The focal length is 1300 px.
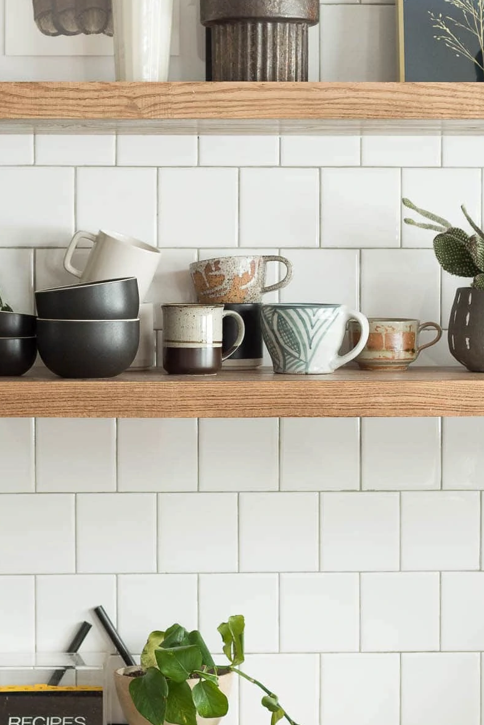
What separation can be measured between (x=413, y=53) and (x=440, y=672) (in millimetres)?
983

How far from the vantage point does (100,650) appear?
2087 millimetres

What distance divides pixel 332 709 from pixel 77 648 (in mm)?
421

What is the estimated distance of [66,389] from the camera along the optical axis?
1773 millimetres

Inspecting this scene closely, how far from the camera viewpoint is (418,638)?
2.10 m

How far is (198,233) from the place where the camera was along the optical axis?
2090 millimetres

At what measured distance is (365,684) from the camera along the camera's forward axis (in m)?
2.09

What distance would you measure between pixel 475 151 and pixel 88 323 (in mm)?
721

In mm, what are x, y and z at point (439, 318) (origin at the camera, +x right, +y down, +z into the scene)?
(317, -70, 2092)

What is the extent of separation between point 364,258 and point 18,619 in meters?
0.80

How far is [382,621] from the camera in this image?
210cm

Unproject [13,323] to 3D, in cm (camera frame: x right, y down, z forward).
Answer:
(-33, -5, 187)

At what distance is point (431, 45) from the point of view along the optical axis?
2017 millimetres

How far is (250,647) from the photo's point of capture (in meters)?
2.09

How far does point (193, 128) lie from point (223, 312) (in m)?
0.34

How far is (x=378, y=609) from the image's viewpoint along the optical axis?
6.90 ft

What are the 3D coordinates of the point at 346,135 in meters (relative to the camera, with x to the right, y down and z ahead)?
(0.17, -0.36, 2.09)

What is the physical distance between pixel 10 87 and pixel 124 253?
29 centimetres
